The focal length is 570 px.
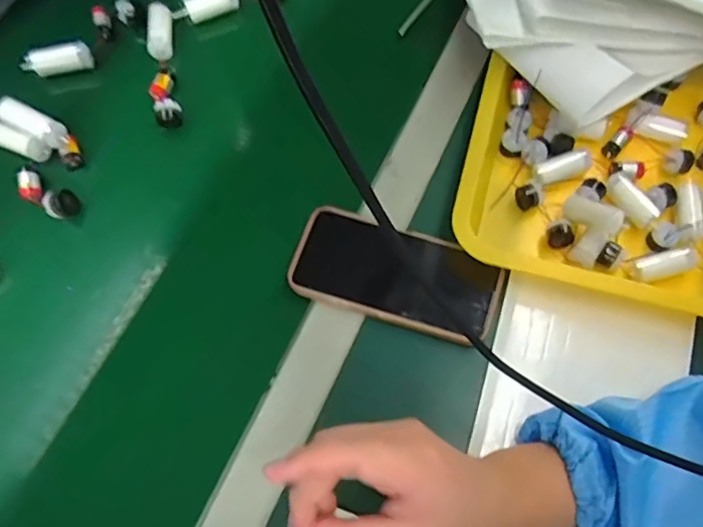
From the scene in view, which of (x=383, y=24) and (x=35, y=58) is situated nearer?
(x=35, y=58)

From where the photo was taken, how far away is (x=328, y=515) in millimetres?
315

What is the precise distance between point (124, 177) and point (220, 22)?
0.196 m

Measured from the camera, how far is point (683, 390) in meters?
0.349

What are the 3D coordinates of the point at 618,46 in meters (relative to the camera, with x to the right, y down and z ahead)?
(0.222, -0.177, 0.475)

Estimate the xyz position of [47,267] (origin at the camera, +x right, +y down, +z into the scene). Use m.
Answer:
(-0.246, 0.006, 0.485)

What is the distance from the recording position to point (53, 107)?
55.5 centimetres

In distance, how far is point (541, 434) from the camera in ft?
1.216

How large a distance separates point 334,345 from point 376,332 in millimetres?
34

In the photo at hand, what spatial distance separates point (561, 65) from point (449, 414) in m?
0.294

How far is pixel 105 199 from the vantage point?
0.518 metres

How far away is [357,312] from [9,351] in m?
0.274

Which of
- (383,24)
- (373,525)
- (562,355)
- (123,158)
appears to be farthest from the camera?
(383,24)

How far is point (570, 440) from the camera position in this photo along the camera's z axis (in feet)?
1.127

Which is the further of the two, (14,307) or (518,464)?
(14,307)

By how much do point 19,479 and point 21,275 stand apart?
16.1 centimetres

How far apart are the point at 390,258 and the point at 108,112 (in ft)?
0.988

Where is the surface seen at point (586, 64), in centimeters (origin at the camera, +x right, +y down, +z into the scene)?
(19.1, -15.9, 46.5)

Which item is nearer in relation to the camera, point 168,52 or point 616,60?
point 616,60

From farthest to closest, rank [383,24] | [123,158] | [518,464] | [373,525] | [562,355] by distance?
1. [383,24]
2. [123,158]
3. [562,355]
4. [518,464]
5. [373,525]

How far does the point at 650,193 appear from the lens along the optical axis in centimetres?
46.0

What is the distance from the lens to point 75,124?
54.6 centimetres

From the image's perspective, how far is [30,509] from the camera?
1.463 feet
